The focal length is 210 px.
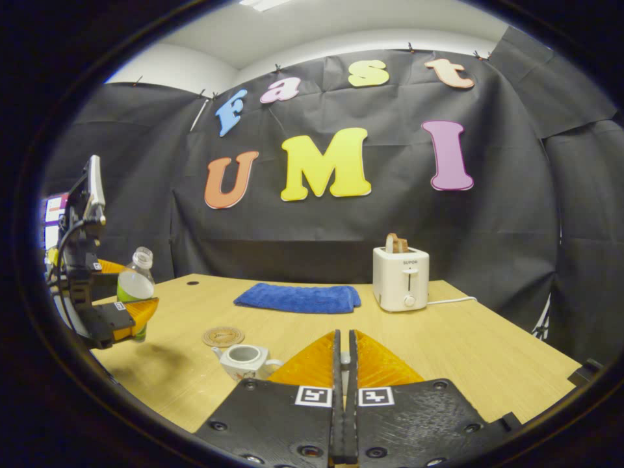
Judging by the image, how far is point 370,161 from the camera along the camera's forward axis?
74.0 cm

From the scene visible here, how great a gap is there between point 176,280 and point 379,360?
1.096 metres

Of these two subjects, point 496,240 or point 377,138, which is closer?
point 496,240

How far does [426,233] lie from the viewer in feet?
2.214

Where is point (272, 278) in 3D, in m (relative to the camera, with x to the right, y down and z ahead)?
(-0.174, 0.214, 0.905)

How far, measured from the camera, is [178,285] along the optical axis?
0.800 metres

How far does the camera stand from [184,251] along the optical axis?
110.8 cm

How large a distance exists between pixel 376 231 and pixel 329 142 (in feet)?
1.501

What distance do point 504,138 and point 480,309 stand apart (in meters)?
0.716

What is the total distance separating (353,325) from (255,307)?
0.292 m

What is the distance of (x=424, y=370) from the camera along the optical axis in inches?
8.67

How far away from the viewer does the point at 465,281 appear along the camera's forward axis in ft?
2.015

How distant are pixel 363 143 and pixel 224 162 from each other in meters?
0.712

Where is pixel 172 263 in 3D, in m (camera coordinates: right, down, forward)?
(-0.866, 0.173, 1.096)

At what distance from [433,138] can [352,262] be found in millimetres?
617

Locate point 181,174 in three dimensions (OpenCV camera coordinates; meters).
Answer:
(-0.837, -0.440, 1.119)

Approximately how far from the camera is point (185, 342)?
1.081 feet

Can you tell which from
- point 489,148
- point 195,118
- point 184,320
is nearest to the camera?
point 184,320

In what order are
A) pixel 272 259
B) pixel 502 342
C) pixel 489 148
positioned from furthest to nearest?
1. pixel 272 259
2. pixel 489 148
3. pixel 502 342

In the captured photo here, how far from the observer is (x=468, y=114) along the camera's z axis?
1.794 ft

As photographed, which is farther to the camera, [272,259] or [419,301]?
[272,259]

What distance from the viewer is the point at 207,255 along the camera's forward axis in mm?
1051

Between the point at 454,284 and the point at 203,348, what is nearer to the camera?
the point at 203,348
